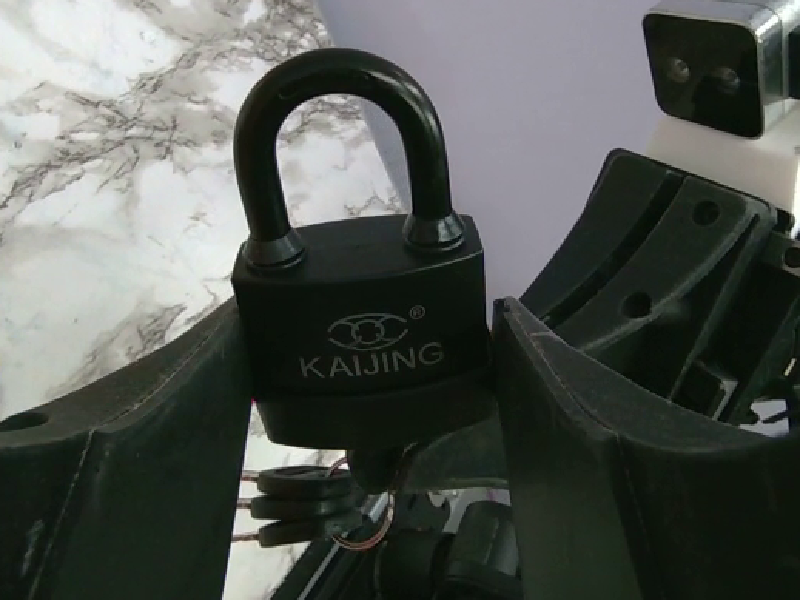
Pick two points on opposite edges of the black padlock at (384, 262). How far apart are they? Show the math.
Actual span ≈ 5.1 cm
Edges: (235, 292), (481, 243)
Span in pixels = sqrt((481 - 235)^2 + (292 - 243)^2) = 251 px
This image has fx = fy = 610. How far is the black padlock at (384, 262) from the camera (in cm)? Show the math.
Depth = focal length * actual span / span in pixels = 610 * 5.1 / 251 = 12.4 cm
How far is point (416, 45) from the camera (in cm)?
62.9
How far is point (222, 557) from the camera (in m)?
0.119
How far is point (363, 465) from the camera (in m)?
0.154
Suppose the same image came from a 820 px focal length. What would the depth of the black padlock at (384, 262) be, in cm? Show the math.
Depth = focal length * actual span / span in pixels = 820 * 5.1 / 251 = 16.7 cm
